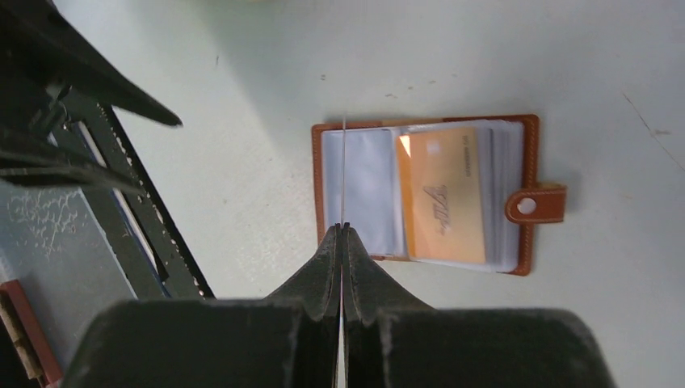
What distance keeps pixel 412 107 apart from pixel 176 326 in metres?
0.23

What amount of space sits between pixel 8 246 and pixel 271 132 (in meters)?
0.65

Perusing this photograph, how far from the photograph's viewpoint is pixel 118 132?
413 millimetres

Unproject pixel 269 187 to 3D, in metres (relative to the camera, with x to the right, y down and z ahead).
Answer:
(-0.069, -0.006, 0.318)

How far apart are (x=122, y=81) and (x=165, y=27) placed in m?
0.17

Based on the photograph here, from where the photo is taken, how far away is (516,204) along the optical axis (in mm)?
199

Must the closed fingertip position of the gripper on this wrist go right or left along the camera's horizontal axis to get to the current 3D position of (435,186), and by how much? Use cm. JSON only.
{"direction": "right", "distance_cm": 6.0}

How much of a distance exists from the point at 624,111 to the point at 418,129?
11.3 cm

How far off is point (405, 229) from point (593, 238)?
115mm

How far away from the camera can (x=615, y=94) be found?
0.623 feet

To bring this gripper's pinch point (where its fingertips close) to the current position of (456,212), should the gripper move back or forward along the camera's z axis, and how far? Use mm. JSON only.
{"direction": "forward", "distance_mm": 71}

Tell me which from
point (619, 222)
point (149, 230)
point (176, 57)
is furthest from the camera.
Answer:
point (149, 230)

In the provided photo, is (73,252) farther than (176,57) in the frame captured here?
Yes

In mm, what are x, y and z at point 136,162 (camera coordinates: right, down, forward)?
(-246, -38, 407)

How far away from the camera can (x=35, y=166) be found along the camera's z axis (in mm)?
202

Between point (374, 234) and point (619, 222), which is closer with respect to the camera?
point (619, 222)

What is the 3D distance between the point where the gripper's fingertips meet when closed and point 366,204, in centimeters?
11.7

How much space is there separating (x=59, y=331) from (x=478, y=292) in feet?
2.27

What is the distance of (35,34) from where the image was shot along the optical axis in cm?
18.4

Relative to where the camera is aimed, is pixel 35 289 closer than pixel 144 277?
No

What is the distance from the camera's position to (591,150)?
0.655 feet

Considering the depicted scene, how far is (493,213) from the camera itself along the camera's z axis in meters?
0.21

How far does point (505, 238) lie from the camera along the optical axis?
0.22 metres

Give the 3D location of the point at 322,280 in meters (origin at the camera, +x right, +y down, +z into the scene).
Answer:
(-0.006, 0.022, 0.089)

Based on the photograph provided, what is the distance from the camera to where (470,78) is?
0.22m

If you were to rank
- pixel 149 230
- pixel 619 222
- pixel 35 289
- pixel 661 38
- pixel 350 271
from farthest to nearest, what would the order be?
pixel 35 289, pixel 149 230, pixel 619 222, pixel 661 38, pixel 350 271

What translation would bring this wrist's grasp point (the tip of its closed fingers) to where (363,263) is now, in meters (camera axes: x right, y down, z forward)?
(0.007, 0.003, -0.048)
